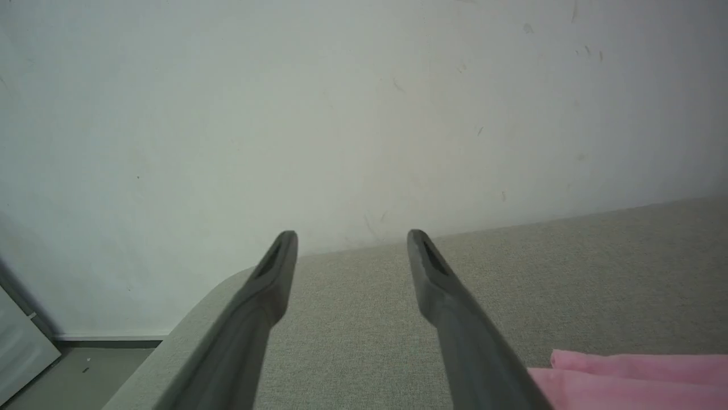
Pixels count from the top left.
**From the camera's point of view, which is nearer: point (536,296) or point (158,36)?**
Point (536,296)

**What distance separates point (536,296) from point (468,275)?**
7.3 cm

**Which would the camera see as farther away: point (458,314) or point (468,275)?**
Point (468,275)

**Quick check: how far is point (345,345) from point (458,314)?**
23.8 cm

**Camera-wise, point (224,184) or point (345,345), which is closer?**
Point (345,345)

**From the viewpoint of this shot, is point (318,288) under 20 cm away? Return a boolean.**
False

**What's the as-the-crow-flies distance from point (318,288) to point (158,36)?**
49.5 cm

